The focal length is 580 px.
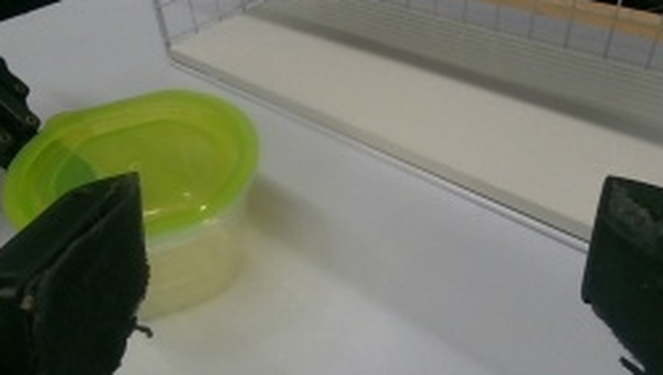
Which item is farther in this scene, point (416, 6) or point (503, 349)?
point (416, 6)

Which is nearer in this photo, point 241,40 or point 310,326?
point 310,326

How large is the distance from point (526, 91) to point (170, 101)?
8.18 inches

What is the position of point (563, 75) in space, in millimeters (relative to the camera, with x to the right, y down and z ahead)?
(143, -70, 359)

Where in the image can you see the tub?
(146,183)

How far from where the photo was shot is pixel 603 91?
34.2 cm

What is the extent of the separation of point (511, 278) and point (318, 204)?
4.00 inches

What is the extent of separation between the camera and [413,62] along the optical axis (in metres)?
0.384

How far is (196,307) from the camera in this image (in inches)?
9.89

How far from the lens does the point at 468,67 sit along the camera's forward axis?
373 mm

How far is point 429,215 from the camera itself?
0.290 meters

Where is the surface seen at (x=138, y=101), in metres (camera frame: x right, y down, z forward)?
(-0.100, -0.045, 0.295)

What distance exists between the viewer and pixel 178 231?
241mm

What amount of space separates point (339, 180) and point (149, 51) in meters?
0.232

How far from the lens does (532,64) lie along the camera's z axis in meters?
0.372

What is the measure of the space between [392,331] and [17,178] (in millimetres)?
181

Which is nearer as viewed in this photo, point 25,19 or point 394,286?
point 394,286

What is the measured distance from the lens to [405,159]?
1.038 feet
